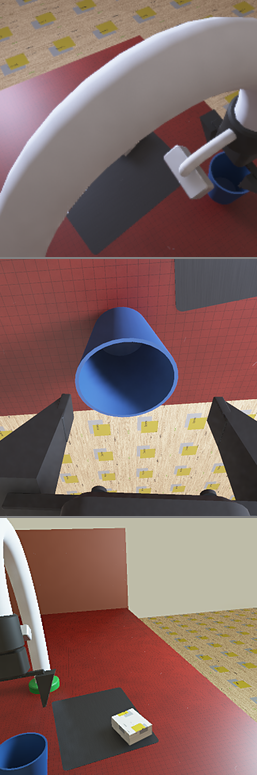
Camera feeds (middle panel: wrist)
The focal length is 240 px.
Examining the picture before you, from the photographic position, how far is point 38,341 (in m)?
0.253

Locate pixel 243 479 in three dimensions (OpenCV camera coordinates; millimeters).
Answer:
(46, 37, 98)

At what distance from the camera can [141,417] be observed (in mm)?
1707

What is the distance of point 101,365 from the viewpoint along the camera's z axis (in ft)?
0.812

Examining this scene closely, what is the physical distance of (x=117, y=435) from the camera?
1.830m

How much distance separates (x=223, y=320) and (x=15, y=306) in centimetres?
21.3

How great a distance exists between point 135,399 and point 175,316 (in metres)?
0.097

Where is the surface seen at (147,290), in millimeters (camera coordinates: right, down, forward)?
(18, -93, 229)

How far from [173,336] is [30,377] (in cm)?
17.7

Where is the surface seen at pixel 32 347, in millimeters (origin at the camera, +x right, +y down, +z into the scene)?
(-107, -44, 258)

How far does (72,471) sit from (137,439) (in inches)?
28.48

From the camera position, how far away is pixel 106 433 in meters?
1.804

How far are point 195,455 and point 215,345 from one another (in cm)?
200.0

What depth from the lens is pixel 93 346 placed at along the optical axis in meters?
0.177

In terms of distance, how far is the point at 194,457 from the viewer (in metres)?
2.127

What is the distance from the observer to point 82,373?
0.200 m

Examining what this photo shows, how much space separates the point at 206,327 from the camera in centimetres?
26.2
